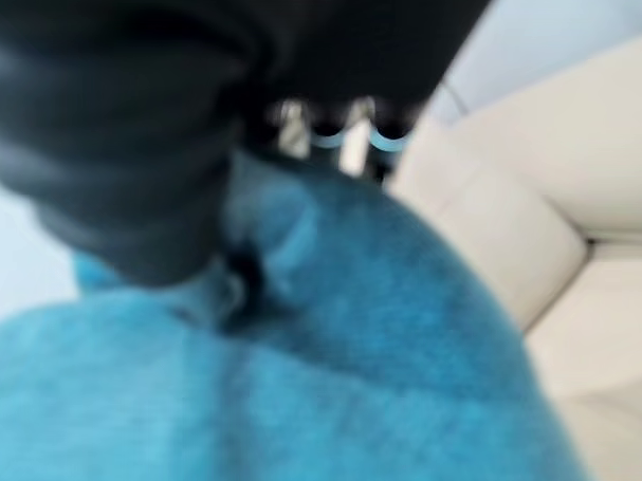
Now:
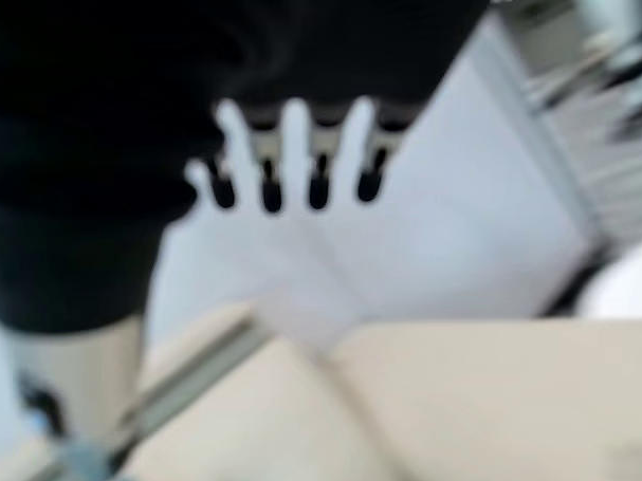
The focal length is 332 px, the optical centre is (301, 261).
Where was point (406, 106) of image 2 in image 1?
on the gripper
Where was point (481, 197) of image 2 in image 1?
out of view
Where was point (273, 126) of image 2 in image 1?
on the gripper
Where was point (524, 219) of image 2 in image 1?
out of view
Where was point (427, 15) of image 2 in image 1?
on the gripper
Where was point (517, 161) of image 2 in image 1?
out of view
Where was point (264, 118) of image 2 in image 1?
on the gripper
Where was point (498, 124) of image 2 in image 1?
out of view
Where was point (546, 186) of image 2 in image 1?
out of view
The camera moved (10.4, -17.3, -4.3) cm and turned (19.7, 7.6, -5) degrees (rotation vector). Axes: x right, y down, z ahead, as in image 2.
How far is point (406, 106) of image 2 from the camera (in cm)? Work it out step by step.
Same point in image 1: it moves with the camera, so can't triangulate
Estimated depth ≈ 9.0 cm
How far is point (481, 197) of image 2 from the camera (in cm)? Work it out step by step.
Same point in image 1: out of view, so can't triangulate
Estimated depth ≈ 100.7 cm
